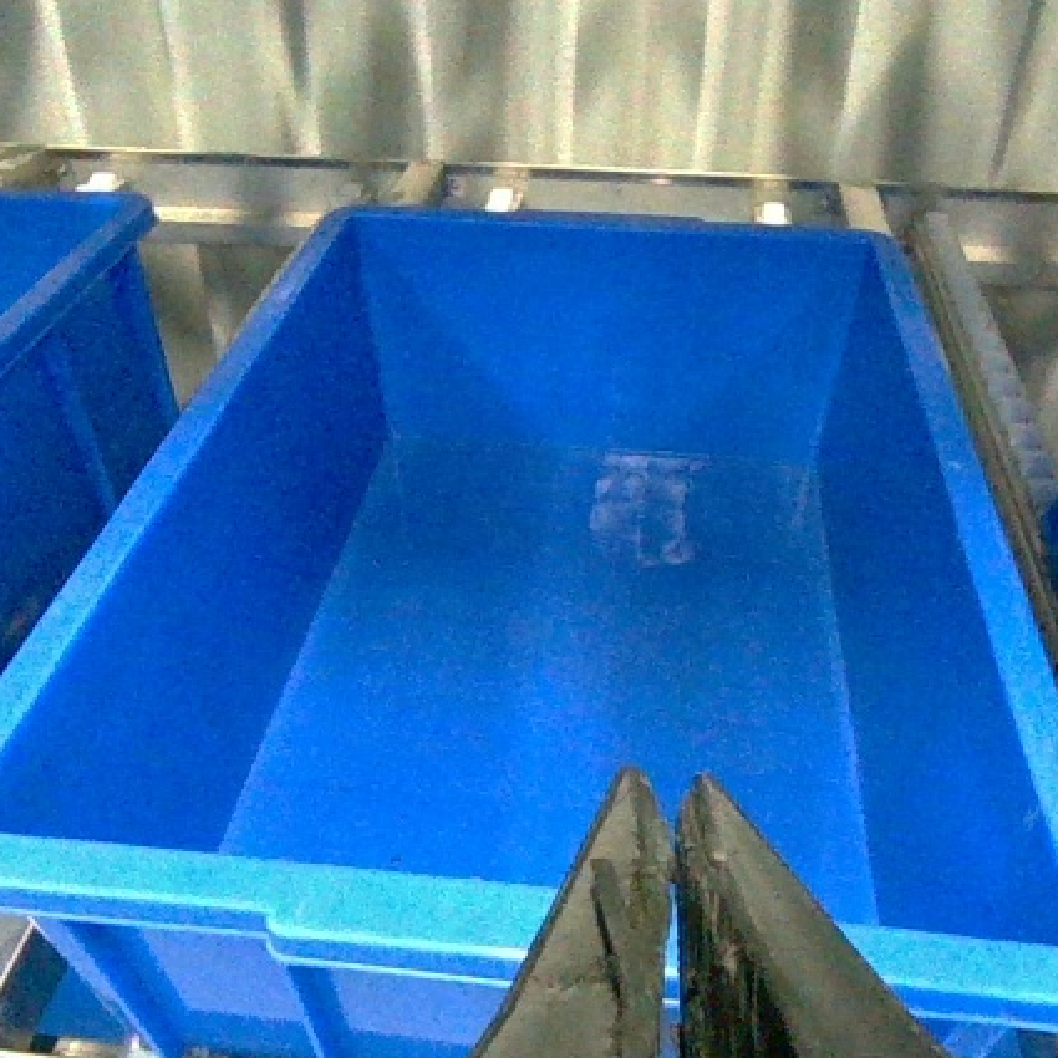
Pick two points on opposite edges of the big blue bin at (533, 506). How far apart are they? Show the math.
True size ~ 37.5 cm
Opposite edges: (4, 679), (1021, 593)
Apparent size = sqrt((1021 - 4)**2 + (679 - 593)**2) = 1021 px
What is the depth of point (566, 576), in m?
0.64
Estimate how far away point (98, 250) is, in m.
0.56
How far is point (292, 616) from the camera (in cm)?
56.8
